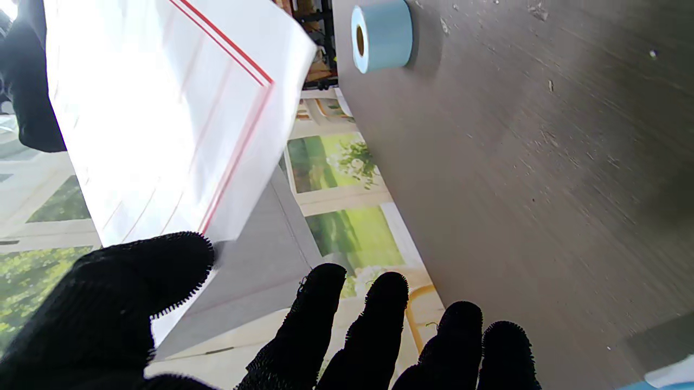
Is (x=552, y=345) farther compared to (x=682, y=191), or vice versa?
(x=552, y=345)

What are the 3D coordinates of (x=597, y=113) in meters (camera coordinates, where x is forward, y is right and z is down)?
(0.176, 0.155, -0.056)

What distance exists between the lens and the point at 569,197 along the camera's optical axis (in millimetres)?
208

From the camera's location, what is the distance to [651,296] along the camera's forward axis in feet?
0.547

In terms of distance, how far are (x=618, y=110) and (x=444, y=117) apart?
8.00 inches

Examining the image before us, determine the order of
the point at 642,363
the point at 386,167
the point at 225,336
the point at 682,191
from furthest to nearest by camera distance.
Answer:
the point at 386,167 → the point at 225,336 → the point at 642,363 → the point at 682,191

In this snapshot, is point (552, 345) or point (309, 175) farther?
point (309, 175)

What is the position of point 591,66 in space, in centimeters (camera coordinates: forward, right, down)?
(17.3, 14.9, -8.3)

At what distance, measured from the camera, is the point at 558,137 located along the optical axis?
0.679 ft

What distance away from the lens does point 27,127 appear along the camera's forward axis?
0.190 metres

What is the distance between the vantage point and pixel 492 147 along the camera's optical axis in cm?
28.1

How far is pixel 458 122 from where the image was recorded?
330 mm

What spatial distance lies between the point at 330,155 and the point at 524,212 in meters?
0.552

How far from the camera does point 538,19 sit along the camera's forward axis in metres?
0.202

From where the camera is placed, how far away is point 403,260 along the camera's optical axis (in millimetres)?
544

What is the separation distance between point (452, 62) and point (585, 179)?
0.187m

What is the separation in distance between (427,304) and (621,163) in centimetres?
37.5

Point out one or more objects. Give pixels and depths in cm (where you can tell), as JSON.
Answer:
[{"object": "sheet", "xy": [158, 119]}, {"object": "light blue label roll", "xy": [382, 34], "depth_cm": 38.8}]
